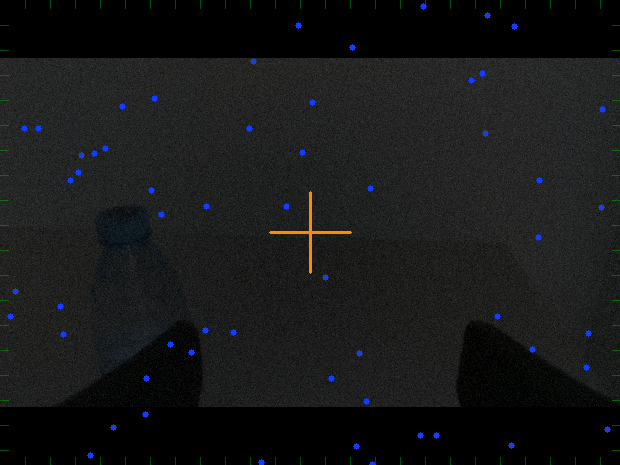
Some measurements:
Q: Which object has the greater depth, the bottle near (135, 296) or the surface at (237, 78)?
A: surface at (237, 78)
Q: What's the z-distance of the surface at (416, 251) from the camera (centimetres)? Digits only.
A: 63.4
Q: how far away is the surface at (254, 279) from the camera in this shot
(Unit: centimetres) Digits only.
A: 55.0
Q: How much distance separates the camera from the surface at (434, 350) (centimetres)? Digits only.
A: 42.0
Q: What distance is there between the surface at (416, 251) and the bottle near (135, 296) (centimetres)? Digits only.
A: 43.3
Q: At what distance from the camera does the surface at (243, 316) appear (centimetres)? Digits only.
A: 47.2
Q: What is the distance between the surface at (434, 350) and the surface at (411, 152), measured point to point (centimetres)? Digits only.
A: 28.8
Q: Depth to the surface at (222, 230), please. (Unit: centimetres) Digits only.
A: 67.2
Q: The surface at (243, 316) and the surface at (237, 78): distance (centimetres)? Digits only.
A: 31.1
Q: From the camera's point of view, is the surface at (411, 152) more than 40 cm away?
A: Yes
